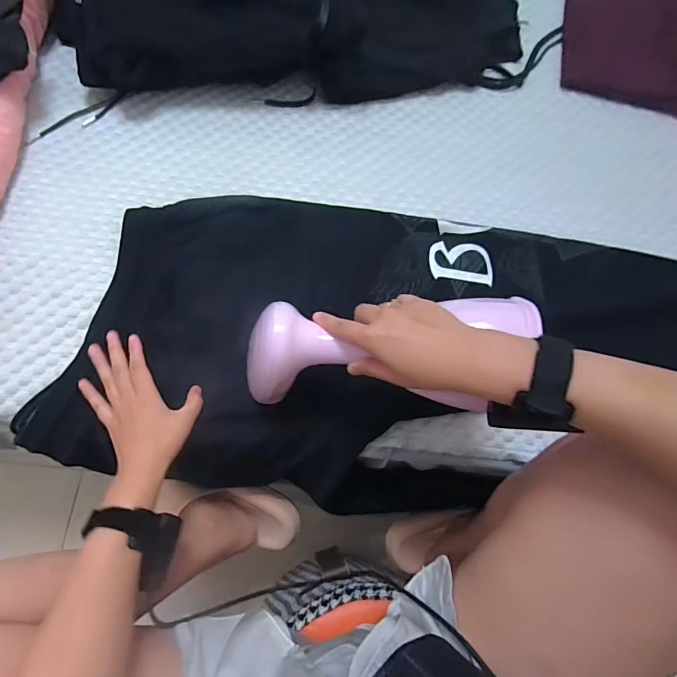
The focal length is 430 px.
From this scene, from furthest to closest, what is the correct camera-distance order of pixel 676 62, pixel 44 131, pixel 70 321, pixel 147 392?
pixel 676 62 > pixel 44 131 > pixel 70 321 > pixel 147 392

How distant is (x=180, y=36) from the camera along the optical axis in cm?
60.5

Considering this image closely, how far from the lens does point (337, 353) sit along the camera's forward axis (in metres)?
0.405

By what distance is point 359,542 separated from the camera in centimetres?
97.9

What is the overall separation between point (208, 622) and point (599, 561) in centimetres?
36.2

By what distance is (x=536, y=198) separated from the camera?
2.114 ft

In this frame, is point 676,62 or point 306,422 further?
point 676,62

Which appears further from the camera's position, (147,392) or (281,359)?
(147,392)

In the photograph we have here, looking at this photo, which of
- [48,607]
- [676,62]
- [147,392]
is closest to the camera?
[48,607]

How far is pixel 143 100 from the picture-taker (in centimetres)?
61.7

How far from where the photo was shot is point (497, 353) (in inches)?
12.64

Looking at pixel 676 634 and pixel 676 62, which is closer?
pixel 676 634

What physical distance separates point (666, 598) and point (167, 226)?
1.937 ft

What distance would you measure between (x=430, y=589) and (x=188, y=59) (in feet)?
2.513

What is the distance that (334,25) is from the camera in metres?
0.604

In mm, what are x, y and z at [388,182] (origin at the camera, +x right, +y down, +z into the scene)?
(67, -224, 626)

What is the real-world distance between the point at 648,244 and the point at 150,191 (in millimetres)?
697

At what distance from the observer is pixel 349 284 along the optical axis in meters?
0.573

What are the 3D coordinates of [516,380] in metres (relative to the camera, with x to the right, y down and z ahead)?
(0.120, 0.029, 0.307)

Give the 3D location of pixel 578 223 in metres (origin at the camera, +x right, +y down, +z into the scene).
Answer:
(0.330, -0.161, 0.633)

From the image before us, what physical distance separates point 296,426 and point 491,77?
625 millimetres

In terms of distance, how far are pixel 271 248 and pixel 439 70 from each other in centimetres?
40.3

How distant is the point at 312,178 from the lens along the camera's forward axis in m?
0.611
